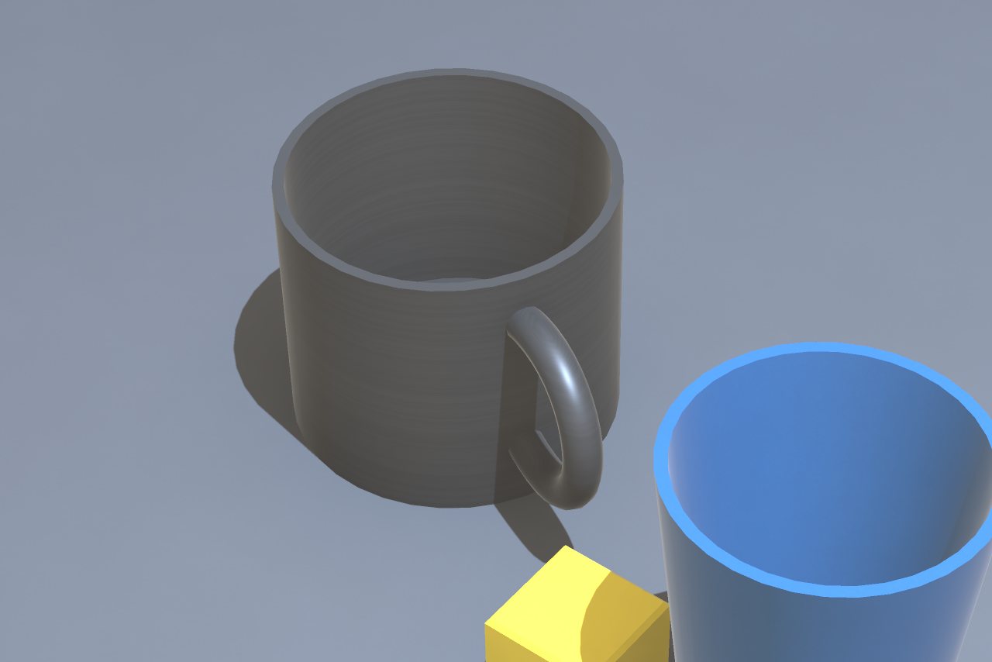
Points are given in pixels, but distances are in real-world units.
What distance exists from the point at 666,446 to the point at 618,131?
0.265m

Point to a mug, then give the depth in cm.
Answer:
[463, 349], 62.7 cm

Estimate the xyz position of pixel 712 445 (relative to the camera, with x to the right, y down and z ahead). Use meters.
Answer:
(0.047, 0.025, 0.553)

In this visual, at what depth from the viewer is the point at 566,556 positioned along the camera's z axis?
2.001 ft

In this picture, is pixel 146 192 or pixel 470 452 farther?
pixel 146 192

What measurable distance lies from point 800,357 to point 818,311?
171 mm

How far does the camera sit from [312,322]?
2.109 ft

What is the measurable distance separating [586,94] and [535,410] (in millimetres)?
173

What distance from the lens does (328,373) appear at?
0.649 meters

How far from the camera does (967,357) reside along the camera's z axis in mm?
703

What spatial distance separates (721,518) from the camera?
568 mm

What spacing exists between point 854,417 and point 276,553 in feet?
0.557

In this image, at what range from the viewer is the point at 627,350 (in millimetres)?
708

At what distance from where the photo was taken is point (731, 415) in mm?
552

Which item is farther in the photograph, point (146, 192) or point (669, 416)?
point (146, 192)

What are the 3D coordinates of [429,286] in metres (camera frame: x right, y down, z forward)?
(-0.016, -0.011, 0.615)

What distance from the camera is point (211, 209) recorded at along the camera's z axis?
75.6 cm
